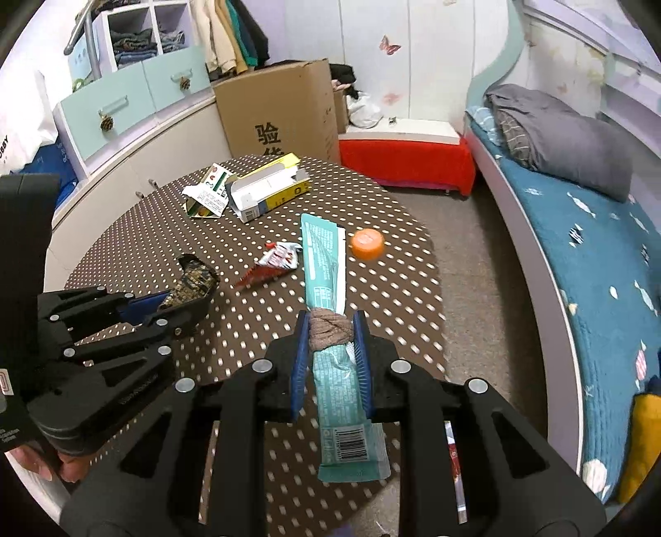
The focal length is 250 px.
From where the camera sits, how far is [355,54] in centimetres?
117.4

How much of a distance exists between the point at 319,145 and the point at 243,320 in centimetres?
94.8

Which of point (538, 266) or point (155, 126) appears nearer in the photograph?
point (538, 266)

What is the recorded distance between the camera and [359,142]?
1.28 metres

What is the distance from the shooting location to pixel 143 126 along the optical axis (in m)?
0.66

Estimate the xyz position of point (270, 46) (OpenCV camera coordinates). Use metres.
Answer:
(-0.392, -1.308, 1.173)

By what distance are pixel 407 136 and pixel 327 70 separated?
55.9cm

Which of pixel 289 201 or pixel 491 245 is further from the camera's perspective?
pixel 491 245

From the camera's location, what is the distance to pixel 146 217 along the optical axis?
0.34m

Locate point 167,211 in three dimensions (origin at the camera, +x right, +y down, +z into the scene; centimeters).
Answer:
(-26.5, -6.9, 34.3)

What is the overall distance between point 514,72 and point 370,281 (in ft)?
5.71

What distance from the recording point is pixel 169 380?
8.9cm

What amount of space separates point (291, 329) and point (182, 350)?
100mm

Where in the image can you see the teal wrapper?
(326, 264)

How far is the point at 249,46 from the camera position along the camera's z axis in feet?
2.92

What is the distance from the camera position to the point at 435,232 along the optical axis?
1.23 m

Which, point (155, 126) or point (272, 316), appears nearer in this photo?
point (272, 316)

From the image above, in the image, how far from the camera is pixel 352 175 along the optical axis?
13.01 inches
